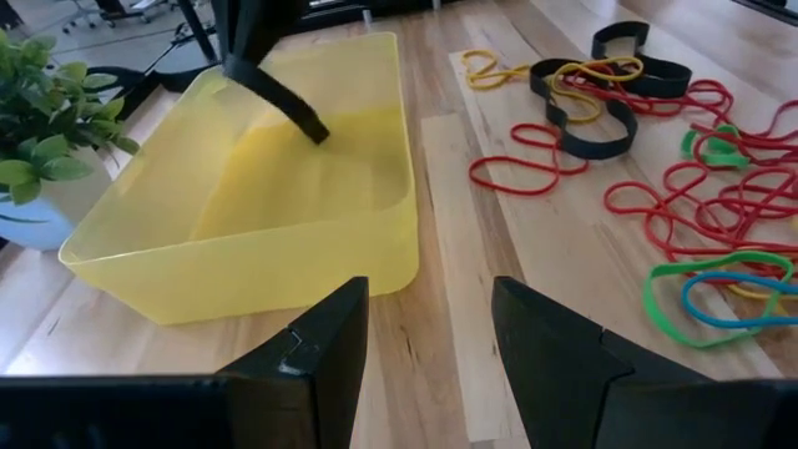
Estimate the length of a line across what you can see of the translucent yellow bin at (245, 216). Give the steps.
Physical size ≈ 21.0 cm
Opposite edges: (96, 204), (409, 159)
Size in the image = sqrt((409 - 96)^2 + (204 - 159)^2) = 316 px
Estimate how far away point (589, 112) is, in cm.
33.2
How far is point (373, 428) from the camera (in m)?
0.178
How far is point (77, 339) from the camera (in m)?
0.247
